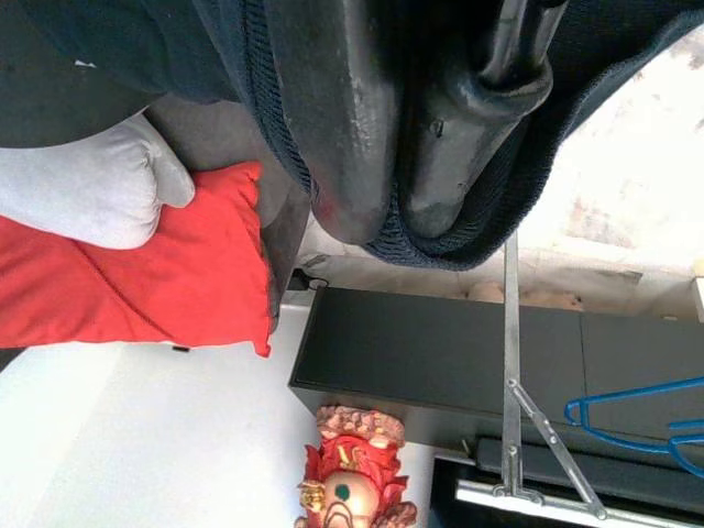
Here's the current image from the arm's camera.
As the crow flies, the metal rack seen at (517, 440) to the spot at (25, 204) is 70.2cm.
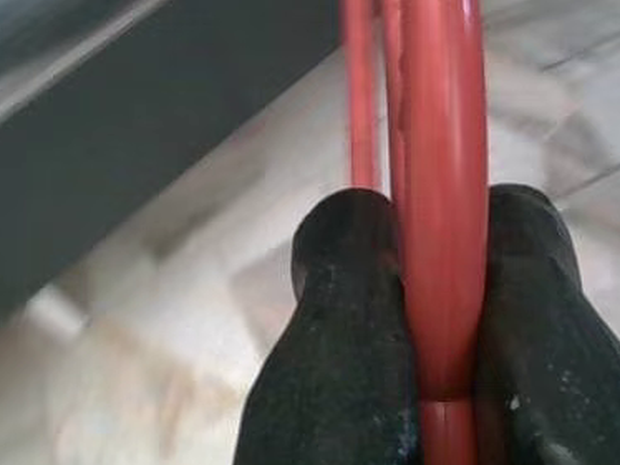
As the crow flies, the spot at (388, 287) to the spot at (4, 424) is 97.9cm.
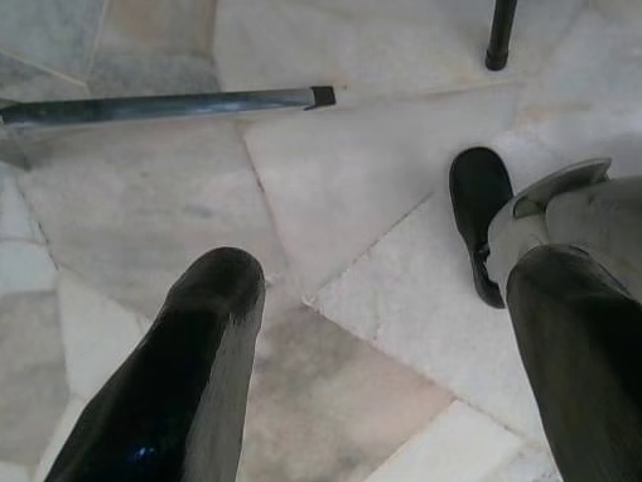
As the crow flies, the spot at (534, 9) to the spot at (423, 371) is 42.6cm.
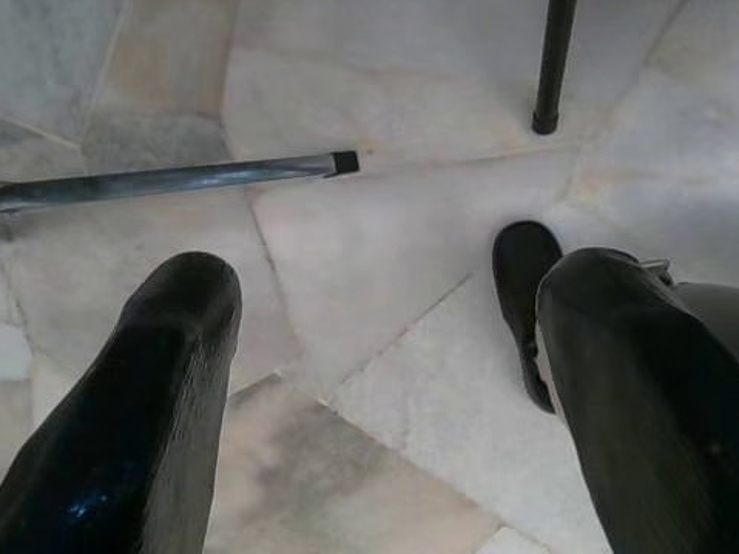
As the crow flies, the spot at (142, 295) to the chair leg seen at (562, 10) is 44.2cm.
